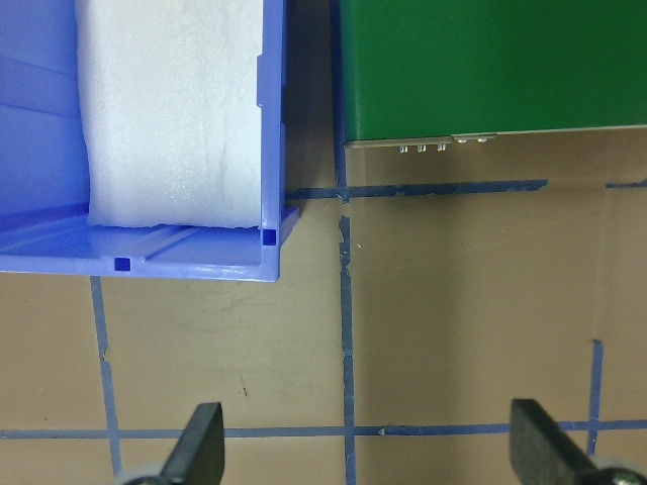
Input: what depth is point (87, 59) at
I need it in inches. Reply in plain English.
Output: The z-distance from the camera to point (87, 59) is 15.1 in.
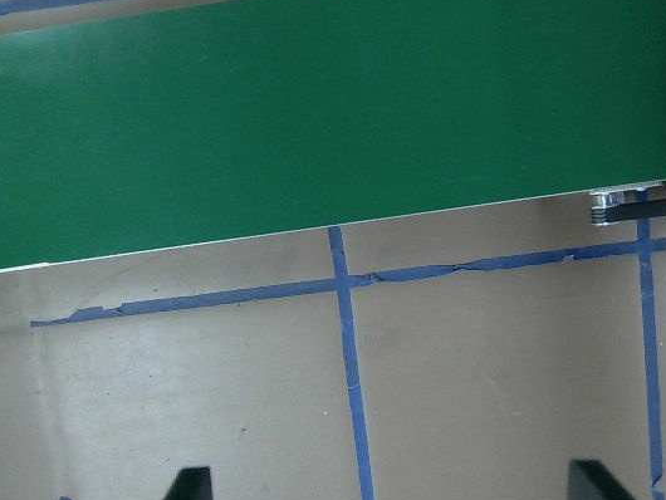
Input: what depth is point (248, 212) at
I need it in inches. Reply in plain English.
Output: The z-distance from the camera to point (248, 212) is 15.0 in.
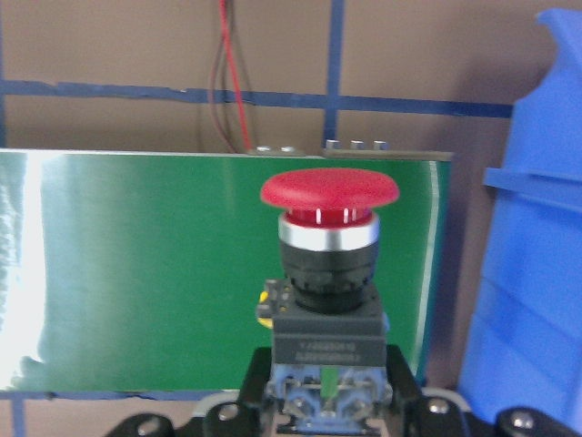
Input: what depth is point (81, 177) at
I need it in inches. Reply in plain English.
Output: The z-distance from the camera to point (81, 177) is 9.5 in.
